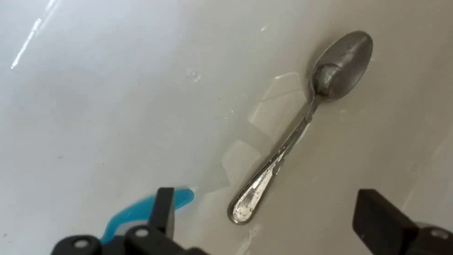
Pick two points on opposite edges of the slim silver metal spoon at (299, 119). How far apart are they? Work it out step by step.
Physical span ≈ 19.2 cm
Edges: (227, 213), (366, 33)
Span in the image = √((366 − 227)² + (213 − 33)²) = 227 px
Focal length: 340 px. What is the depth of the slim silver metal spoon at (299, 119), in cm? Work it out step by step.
Distance = focal length × physical span / span in the image = 340 × 19.2 / 227 = 28.8 cm
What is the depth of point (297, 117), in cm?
30.2
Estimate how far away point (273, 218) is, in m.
0.30
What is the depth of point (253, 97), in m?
0.29
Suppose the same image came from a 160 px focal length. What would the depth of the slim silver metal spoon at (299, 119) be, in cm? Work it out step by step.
Distance = focal length × physical span / span in the image = 160 × 19.2 / 227 = 13.5 cm
